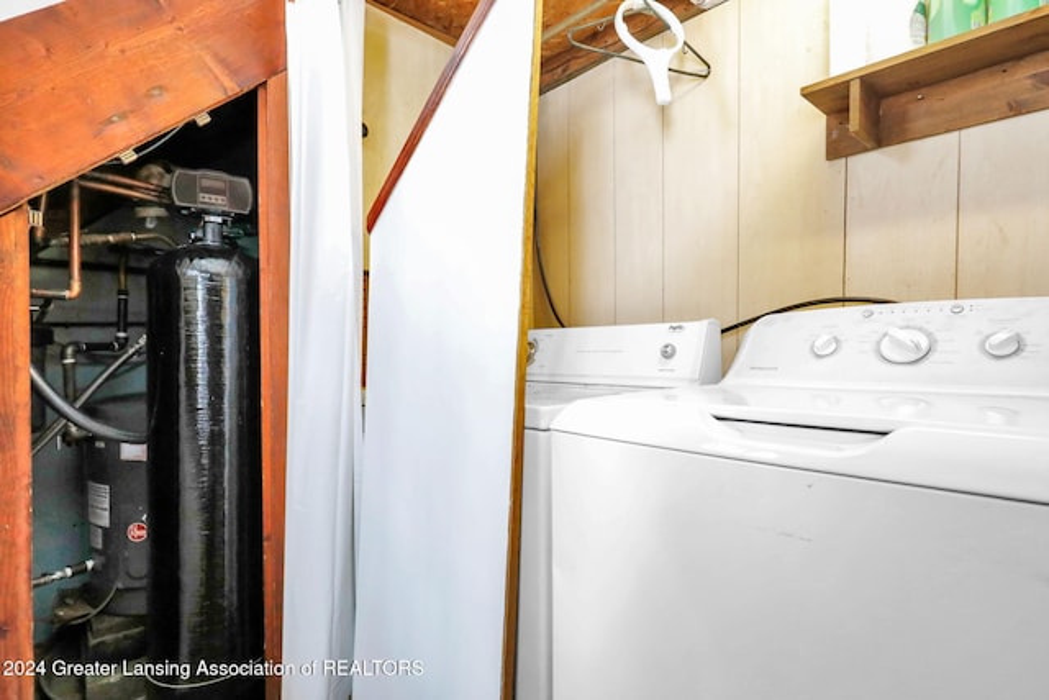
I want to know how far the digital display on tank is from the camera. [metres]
1.28 m.
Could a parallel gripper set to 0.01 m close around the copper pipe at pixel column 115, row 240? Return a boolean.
False
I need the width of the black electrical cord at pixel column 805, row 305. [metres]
0.01 m.
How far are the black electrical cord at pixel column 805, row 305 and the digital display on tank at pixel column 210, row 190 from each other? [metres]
1.30 m.
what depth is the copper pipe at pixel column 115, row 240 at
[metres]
1.36 m.
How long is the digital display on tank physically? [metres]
0.17 m.
